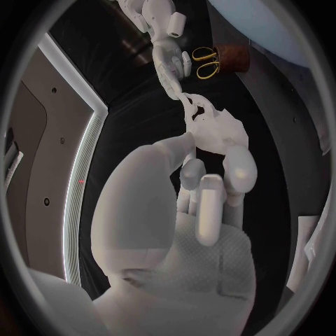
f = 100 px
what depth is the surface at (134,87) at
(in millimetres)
Estimated at 927 mm.
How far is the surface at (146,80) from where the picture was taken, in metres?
Looks like 0.859 m.
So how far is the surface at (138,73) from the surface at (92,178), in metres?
Around 1.046 m.
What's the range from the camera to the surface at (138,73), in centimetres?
79.7 cm or so.
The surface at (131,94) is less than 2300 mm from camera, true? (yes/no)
Yes.
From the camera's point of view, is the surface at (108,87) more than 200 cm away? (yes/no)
No.
